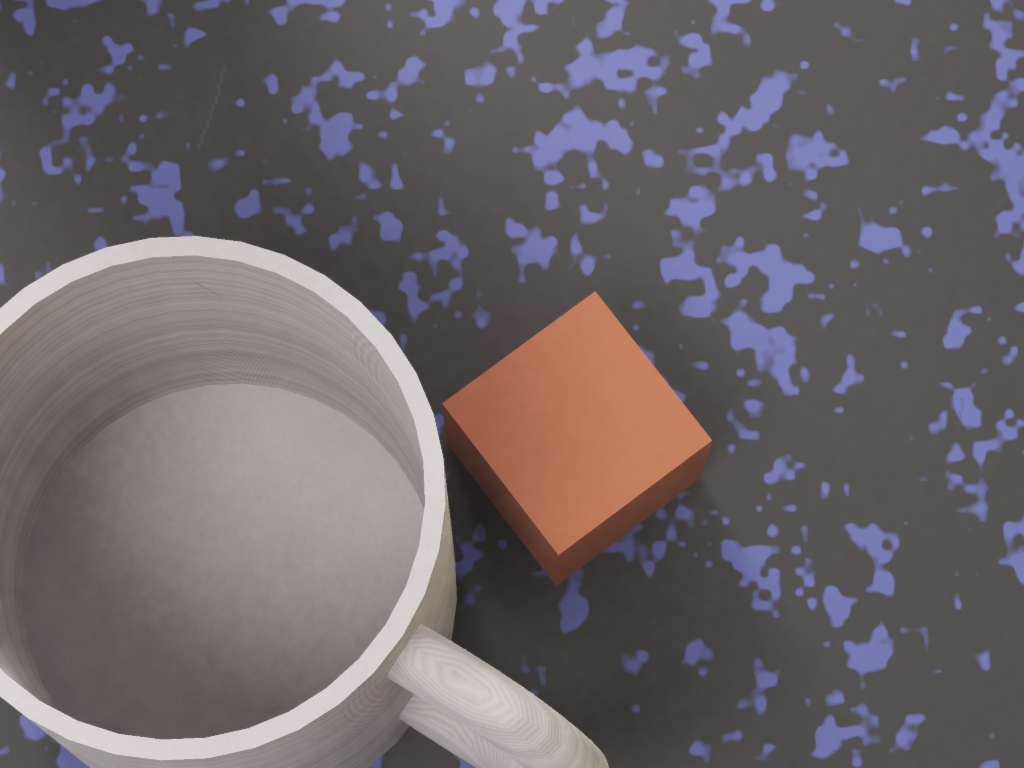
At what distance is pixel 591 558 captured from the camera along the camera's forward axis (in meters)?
0.56

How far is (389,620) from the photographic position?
1.539 feet

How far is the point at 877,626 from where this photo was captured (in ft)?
1.84

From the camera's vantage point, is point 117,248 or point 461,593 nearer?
point 117,248

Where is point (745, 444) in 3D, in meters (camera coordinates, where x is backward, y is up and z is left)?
(-0.568, -0.011, -0.042)

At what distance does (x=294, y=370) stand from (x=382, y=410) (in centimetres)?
2.7

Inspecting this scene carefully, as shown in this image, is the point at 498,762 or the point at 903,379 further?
the point at 903,379

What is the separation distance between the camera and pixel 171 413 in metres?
0.57

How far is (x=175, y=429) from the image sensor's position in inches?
22.24

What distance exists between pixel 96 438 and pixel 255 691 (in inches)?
2.10

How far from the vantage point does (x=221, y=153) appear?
1.904 ft

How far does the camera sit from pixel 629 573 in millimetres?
563

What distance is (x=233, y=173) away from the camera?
22.82 inches

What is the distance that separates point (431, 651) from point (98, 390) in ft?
0.31

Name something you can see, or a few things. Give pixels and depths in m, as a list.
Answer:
- cube [575, 438]: 0.535 m

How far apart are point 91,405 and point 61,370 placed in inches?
1.19

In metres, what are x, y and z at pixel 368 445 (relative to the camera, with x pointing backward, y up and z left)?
(-0.564, -0.011, 0.025)

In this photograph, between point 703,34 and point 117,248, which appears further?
point 703,34
